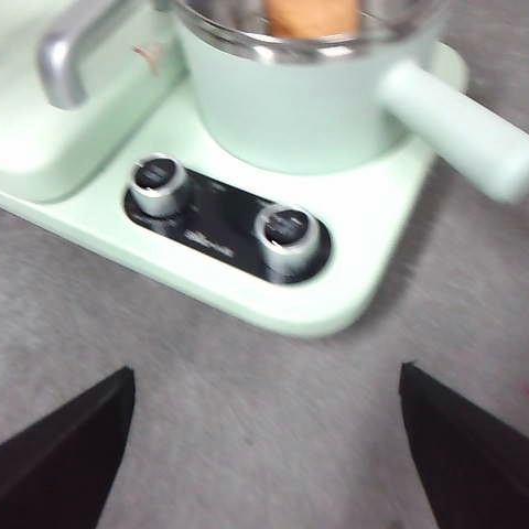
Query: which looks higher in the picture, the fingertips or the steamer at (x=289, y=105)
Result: The steamer at (x=289, y=105)
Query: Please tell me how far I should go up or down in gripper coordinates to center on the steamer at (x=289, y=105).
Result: 2.1 in up
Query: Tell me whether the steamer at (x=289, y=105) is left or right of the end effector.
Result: right
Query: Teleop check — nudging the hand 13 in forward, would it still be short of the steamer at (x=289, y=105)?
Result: No
